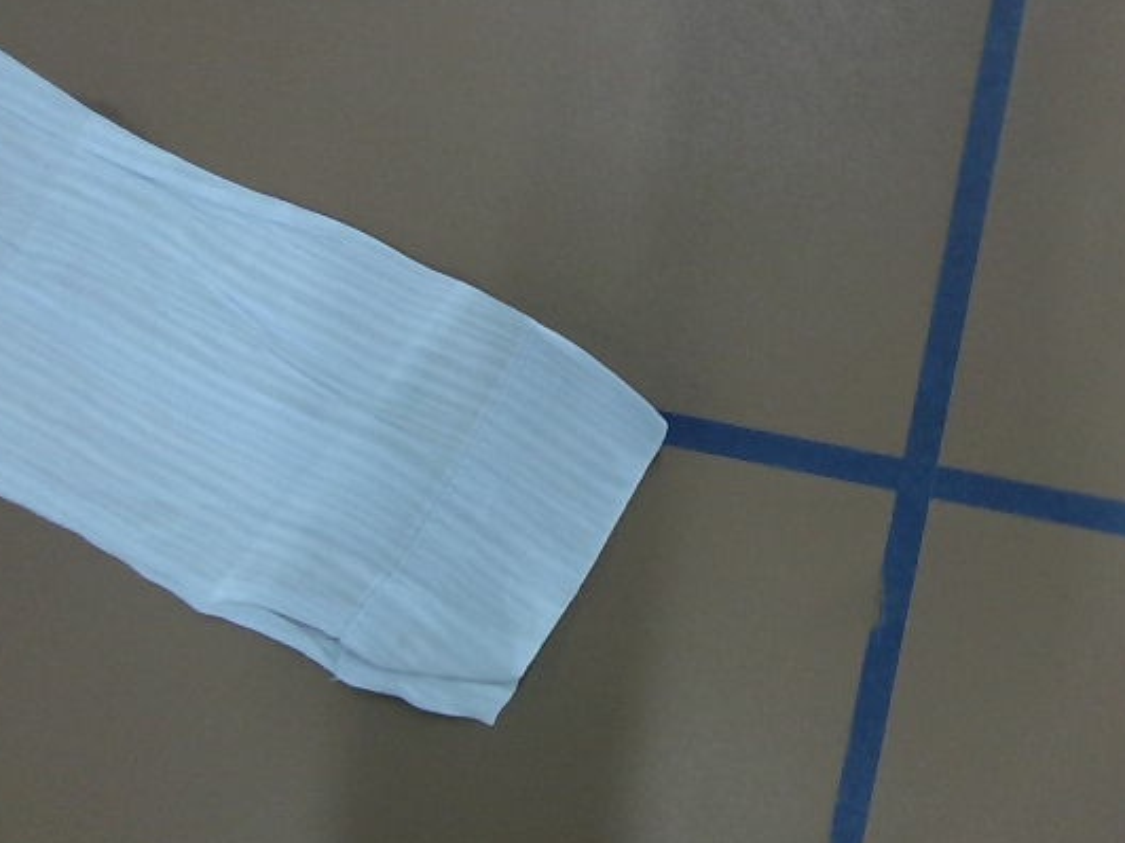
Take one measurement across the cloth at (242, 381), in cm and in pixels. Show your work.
Actual size ≈ 12.1 cm
Endpoints: (143, 575), (325, 219)
Apparent size = √((325 - 143)² + (575 - 219)²) = 400 px
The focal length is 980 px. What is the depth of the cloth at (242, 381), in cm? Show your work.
Distance = focal length · actual size / apparent size = 980 · 12.1 / 400 = 29.6 cm
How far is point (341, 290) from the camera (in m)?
0.29
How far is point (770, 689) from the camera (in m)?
0.29
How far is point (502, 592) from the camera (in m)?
0.29
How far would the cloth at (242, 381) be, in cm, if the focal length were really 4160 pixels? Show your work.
Distance = focal length · actual size / apparent size = 4160 · 12.1 / 400 = 125.8 cm
